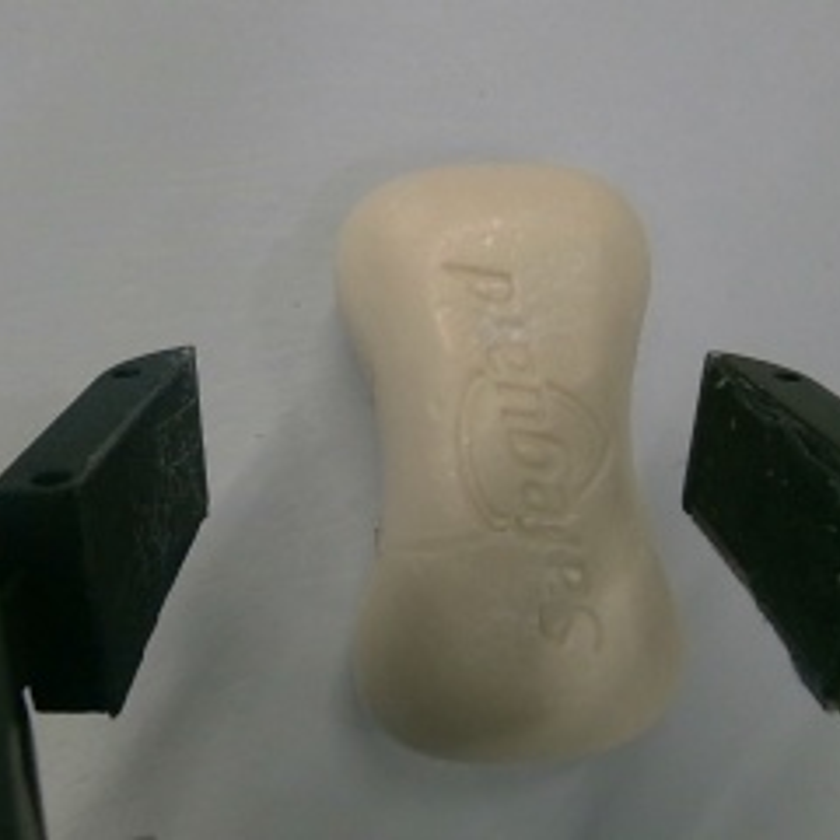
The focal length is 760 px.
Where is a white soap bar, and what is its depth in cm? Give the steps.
Position in the image: (516, 656)
Edges: (497, 165), (520, 756)
Apparent size = sqrt((520 - 497)**2 + (756 - 165)**2) = 591 px
Actual size ~ 9.0 cm
Distance = focal length * actual size / apparent size = 760 * 9.0 / 591 = 11.6 cm
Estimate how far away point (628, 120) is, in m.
0.147
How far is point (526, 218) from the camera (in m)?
0.114
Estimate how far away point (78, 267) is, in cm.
14.0
